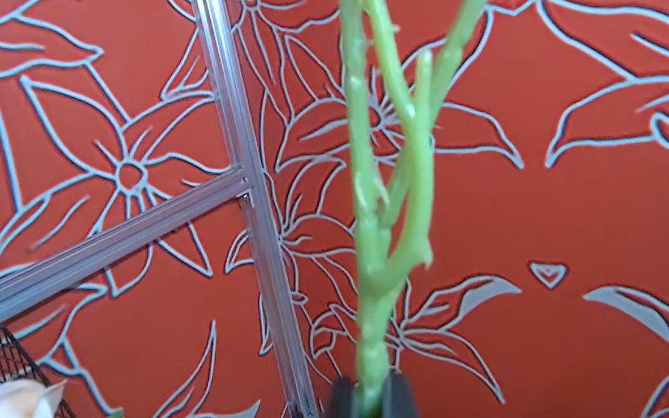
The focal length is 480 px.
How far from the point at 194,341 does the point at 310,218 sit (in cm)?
22.8

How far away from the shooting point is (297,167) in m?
0.73

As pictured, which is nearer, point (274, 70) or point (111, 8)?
point (111, 8)

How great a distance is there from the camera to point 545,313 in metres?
0.59

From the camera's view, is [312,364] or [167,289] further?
[312,364]

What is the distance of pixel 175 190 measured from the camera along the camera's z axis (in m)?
0.69

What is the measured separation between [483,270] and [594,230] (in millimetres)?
146

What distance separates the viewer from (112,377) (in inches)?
24.89

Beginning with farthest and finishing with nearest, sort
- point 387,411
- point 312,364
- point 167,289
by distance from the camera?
point 312,364 → point 167,289 → point 387,411

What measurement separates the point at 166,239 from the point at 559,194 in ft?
1.66

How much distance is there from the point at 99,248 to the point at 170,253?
0.362 ft

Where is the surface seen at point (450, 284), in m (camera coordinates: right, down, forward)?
(0.159, 0.090, 0.654)

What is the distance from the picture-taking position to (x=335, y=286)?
2.554 feet

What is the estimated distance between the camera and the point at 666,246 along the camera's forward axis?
0.49 metres

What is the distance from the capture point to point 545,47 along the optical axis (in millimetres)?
476

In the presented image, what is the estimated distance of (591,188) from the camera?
1.663 ft

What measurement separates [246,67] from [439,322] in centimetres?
45.0

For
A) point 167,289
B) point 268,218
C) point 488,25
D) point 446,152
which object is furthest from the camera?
point 268,218

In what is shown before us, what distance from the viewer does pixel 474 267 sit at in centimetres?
62.4

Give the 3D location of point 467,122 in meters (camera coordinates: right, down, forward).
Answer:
(0.161, -0.099, 0.555)

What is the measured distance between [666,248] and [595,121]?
145 millimetres

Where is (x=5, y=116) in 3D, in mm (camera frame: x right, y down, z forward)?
(-340, -94, 512)

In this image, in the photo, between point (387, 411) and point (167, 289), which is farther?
point (167, 289)
